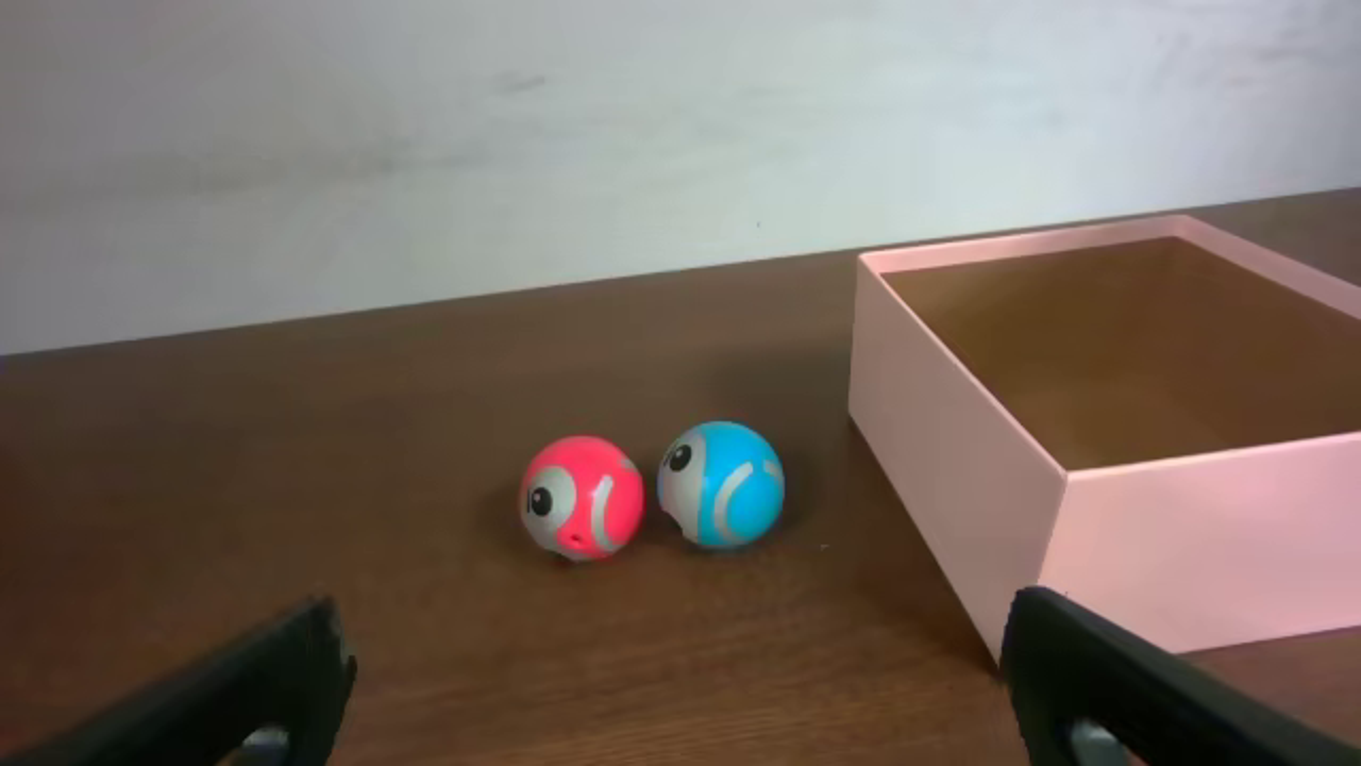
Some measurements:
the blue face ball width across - 5.2 cm.
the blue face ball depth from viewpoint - 30.2 cm.
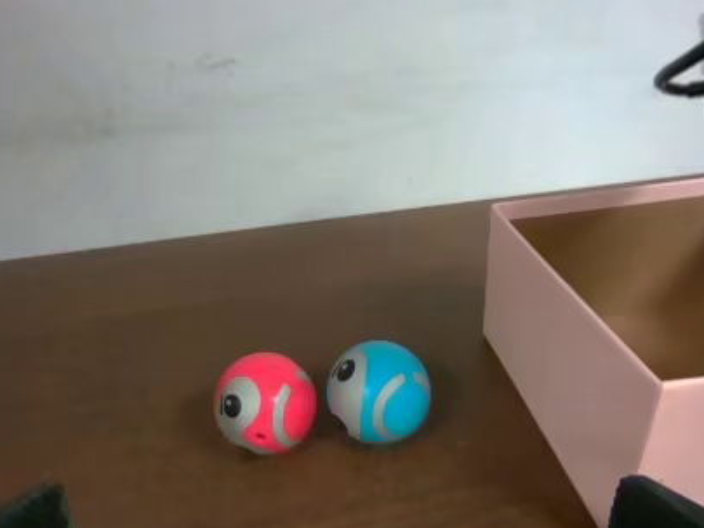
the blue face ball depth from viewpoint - 30.2 cm.
